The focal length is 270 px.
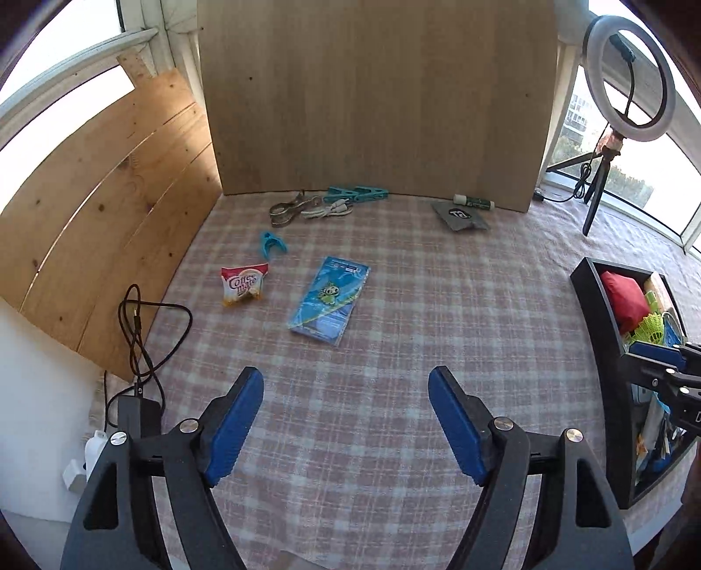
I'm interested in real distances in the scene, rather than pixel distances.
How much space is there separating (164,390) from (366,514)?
24.4 cm

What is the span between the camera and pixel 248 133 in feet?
1.11

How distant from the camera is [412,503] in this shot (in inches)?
7.00

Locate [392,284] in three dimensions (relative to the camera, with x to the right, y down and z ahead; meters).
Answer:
(0.053, -0.013, 0.305)

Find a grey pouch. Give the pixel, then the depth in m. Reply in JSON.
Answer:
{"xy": [460, 216], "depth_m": 0.360}

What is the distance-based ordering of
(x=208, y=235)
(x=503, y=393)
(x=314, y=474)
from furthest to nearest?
(x=208, y=235) > (x=503, y=393) > (x=314, y=474)

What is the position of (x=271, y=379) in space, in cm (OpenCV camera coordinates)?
(-7.3, 8.1, 25.0)

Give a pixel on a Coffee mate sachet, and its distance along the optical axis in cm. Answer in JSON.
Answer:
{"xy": [243, 284], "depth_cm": 30.6}

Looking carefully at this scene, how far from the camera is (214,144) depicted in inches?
13.77

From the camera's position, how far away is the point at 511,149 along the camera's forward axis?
0.31 metres

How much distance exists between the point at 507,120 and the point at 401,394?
395 millimetres

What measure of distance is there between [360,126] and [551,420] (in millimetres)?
434

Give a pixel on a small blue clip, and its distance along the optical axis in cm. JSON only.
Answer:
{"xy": [272, 244], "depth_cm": 34.8}

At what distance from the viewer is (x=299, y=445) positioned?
21.3cm

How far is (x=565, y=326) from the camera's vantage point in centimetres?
25.8

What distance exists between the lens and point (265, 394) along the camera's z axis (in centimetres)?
24.1

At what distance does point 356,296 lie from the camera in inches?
11.67

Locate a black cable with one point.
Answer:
(140,325)

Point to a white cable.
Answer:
(327, 211)

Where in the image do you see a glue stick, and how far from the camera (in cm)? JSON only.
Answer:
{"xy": [476, 201], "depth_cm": 37.0}

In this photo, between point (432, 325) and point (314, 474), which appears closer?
point (314, 474)

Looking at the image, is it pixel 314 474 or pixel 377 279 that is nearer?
pixel 314 474

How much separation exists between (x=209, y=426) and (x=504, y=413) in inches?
10.05
